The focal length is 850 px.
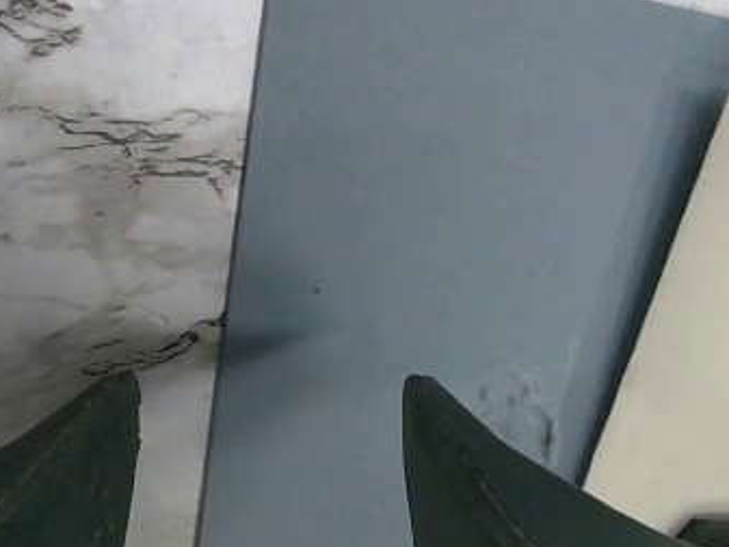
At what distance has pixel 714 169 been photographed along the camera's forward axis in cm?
19.6

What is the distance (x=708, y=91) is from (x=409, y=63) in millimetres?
84

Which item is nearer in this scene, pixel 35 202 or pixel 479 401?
pixel 35 202

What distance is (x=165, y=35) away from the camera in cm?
13.4

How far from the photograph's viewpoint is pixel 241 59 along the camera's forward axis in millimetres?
142

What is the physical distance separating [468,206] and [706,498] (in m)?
0.093

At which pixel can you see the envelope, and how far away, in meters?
[472,193], 0.176 meters

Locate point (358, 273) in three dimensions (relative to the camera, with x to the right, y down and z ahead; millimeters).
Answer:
(-1, 0, 168)

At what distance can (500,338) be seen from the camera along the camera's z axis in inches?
7.63

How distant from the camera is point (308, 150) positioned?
0.153 metres

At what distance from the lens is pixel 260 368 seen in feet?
0.536

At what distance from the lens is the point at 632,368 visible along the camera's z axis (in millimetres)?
209

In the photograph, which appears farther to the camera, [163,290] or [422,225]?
[422,225]

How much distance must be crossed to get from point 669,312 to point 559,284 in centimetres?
2.8

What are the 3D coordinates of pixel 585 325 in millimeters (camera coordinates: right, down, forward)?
(52, 12, 207)

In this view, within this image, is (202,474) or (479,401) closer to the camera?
(202,474)

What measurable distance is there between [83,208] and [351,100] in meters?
0.052

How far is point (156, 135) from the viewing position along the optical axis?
13.8 cm
